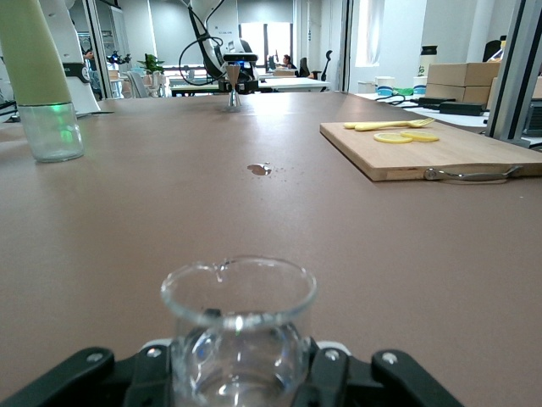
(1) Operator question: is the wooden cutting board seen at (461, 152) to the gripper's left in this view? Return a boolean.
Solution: false
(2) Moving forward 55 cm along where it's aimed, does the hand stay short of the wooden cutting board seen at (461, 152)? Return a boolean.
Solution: false
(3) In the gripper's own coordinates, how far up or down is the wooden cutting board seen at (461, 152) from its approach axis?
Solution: up: 9.8 cm
